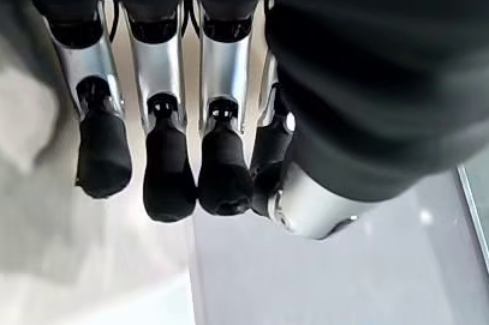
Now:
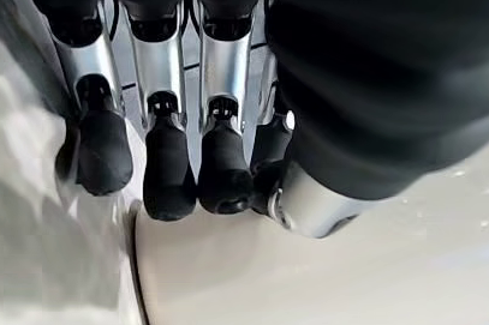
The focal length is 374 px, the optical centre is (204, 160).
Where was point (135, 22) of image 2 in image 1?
on the gripper
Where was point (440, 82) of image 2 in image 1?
on the gripper
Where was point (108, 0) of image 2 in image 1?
on the gripper
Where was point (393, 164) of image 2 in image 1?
on the gripper
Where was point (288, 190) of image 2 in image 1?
on the gripper
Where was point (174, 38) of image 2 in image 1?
on the gripper
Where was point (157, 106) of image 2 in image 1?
on the gripper
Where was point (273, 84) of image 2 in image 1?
on the gripper
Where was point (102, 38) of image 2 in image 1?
on the gripper
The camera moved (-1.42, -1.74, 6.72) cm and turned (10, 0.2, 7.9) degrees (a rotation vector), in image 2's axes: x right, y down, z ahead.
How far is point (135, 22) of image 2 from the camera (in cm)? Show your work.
In image 1: it moves with the camera, so can't triangulate
Depth: about 12.3 cm
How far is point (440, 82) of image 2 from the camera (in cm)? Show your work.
In image 1: it moves with the camera, so can't triangulate
Depth: about 5.3 cm
